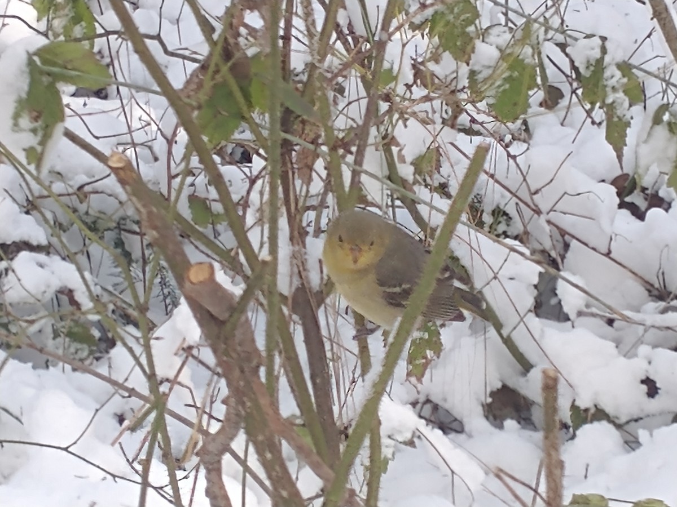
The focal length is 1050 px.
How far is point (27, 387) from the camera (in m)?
0.753
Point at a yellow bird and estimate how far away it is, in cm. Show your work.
Position in the image: (387, 271)
Endpoints: (328, 236), (480, 315)
Size in the image = √((480 − 328)² + (315 − 236)²) = 171 px
Physical size ≈ 11.5 cm
Distance from the camera = focal length × physical size / size in the image = 1050 × 11.5 / 171 = 70.6 cm
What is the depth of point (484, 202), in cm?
80.1
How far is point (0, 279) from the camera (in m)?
0.743
